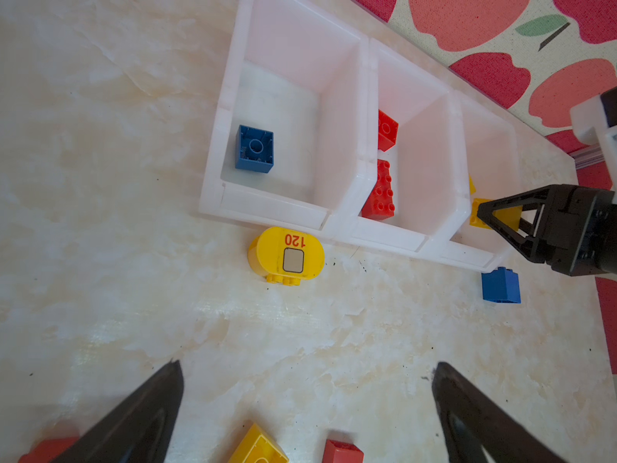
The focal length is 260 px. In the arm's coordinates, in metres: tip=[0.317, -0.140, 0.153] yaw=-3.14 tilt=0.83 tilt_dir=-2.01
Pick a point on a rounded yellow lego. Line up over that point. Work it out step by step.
Rounded yellow lego: at (285, 253)
Going straight down, the gripper lands at: (232, 333)
Error right in the picture ≈ 0.033 m
Error up in the picture ≈ 0.061 m
Picture right, in the arm's axes = (cos(yaw), sin(yaw)) = (cos(-3.14), sin(-3.14)) = (-1.000, -0.002)
Picture up, in the arm's axes = (-sin(yaw), cos(yaw)) = (0.002, -1.000)
Move = error right × picture right + error up × picture up = 0.033 × (-1.000, -0.002) + 0.061 × (0.002, -1.000) = (-0.033, -0.061) m
New position = tip + move = (0.317, -0.140) + (-0.033, -0.061) = (0.284, -0.201) m
Length of the move = √((-0.033)² + (-0.061)²) = 0.069 m
Lined up before moving (within 0.02 m)? 0.069 ≥ 0.02, so no
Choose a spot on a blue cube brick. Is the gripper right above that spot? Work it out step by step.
Blue cube brick: at (254, 155)
Going straight down, the gripper lands at: (232, 333)
Error right in the picture ≈ 0.004 m
Error up in the picture ≈ 0.145 m
Picture right, in the arm's axes = (cos(yaw), sin(yaw)) = (cos(-3.14), sin(-3.14)) = (-1.000, -0.002)
Picture up, in the arm's axes = (-sin(yaw), cos(yaw)) = (0.002, -1.000)
Move = error right × picture right + error up × picture up = 0.004 × (-1.000, -0.002) + 0.145 × (0.002, -1.000) = (-0.004, -0.145) m
New position = tip + move = (0.317, -0.140) + (-0.004, -0.145) = (0.313, -0.285) m
Length of the move = √((-0.004)² + (-0.145)²) = 0.145 m
Lined up (within 0.02 m)? 0.145 ≥ 0.02, so no
